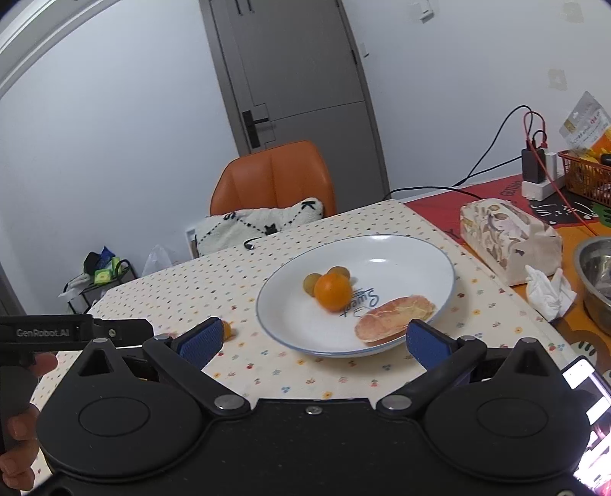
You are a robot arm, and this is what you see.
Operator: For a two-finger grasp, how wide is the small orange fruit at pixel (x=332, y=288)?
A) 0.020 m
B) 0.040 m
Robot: B) 0.040 m
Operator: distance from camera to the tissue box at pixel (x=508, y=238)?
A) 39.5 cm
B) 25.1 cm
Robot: B) 25.1 cm
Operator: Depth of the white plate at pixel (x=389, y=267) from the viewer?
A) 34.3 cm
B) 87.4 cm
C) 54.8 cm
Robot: A) 34.3 cm
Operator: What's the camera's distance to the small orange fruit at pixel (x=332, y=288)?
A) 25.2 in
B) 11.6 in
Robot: B) 11.6 in
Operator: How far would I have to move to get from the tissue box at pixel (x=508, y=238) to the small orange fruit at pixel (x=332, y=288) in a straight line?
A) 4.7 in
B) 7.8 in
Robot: B) 7.8 in
